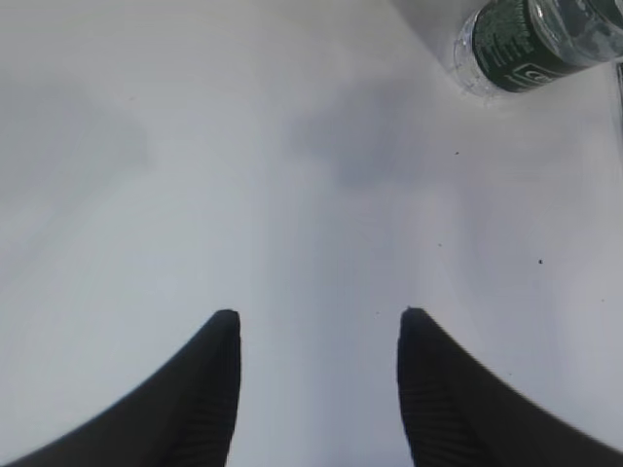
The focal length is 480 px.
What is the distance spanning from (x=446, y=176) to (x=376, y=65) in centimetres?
8.5

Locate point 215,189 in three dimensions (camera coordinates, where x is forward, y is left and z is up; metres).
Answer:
(0.290, 0.058, 0.017)

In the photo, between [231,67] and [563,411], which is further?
[563,411]

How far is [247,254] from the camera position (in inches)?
11.58

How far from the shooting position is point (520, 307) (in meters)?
0.325

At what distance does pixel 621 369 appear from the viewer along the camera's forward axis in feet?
1.114

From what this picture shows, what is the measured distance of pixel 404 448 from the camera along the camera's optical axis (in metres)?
0.312

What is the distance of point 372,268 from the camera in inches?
12.10

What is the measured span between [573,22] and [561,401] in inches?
9.79

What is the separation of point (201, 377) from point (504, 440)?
5.0cm

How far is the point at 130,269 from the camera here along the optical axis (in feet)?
0.928

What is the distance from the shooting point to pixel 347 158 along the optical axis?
304 millimetres

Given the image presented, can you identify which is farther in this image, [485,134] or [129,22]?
[485,134]

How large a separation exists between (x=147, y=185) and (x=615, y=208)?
313mm

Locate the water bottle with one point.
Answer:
[531,40]

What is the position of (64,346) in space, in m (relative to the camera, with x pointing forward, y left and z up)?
(0.277, 0.142, -0.074)

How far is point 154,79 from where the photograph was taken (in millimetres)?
284
